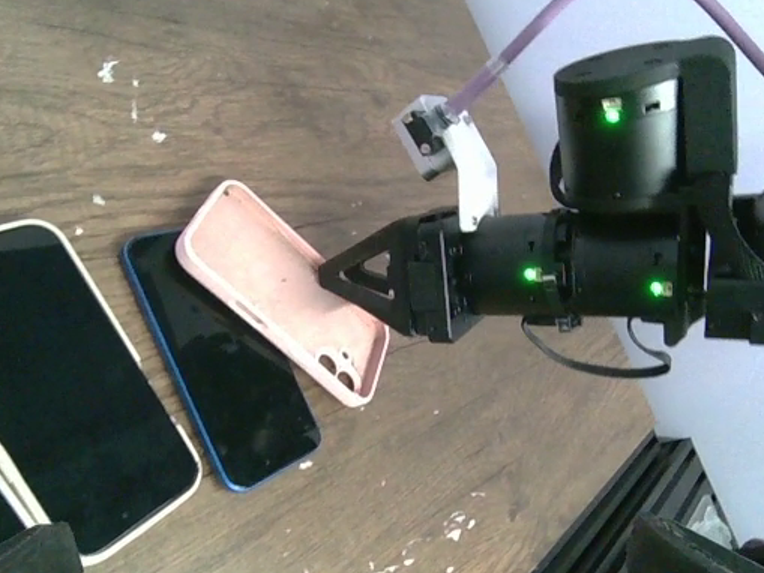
Moving sideways, through which edge could the blue-rimmed phone leave the frame only after the longer trip: right or left? right
Which way in the image would the blue-rimmed phone need to slide to cover the white-rimmed phones, right or left? left
If this image were split down the middle into two tiles, which tile would lack the white-rimmed phones, left or right? right
